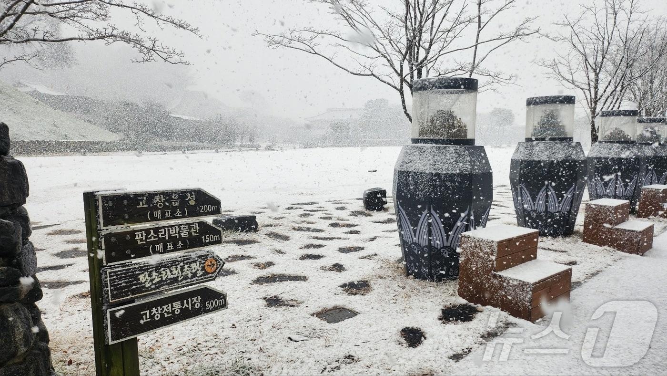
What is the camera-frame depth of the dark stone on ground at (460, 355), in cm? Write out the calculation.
Edge pixels: (449, 359), (472, 348)
True size across the view ≈ 17.6 cm
Apparent size = √((472 - 449)² + (359 - 348)²) = 25 px
Focal length ≈ 340 px
Distance = focal length · true size / apparent size = 340 · 17.6 / 25 = 239.4 cm
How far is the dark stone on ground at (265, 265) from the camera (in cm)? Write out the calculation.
Edge pixels: (253, 266), (274, 264)
True size across the view ≈ 27.8 cm
Apparent size = √((274 - 253)² + (266 - 264)²) = 21 px
Distance = focal length · true size / apparent size = 340 · 27.8 / 21 = 450.1 cm
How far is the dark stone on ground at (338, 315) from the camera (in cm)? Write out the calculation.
Edge pixels: (313, 315), (357, 313)
True size across the view ≈ 39.3 cm
Apparent size = √((357 - 313)² + (315 - 313)²) = 44 px
Distance = focal length · true size / apparent size = 340 · 39.3 / 44 = 303.7 cm
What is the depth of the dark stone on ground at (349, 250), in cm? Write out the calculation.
Edge pixels: (337, 250), (364, 248)
True size across the view ≈ 38.9 cm
Apparent size = √((364 - 337)² + (250 - 248)²) = 27 px
Distance = focal length · true size / apparent size = 340 · 38.9 / 27 = 489.9 cm
